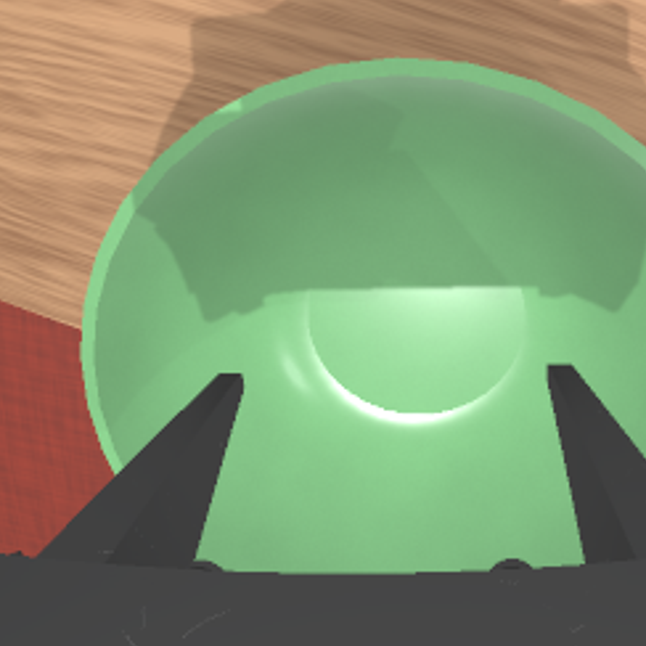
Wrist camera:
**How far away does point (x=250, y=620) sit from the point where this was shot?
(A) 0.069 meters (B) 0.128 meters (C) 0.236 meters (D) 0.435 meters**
A

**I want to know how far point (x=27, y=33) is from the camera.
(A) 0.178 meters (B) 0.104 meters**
A

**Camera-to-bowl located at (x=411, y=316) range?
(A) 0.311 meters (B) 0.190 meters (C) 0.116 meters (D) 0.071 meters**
B

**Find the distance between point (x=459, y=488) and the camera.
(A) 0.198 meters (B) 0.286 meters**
A

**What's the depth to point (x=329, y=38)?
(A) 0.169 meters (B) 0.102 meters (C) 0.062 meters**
A

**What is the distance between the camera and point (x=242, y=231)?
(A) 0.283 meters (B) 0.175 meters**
B

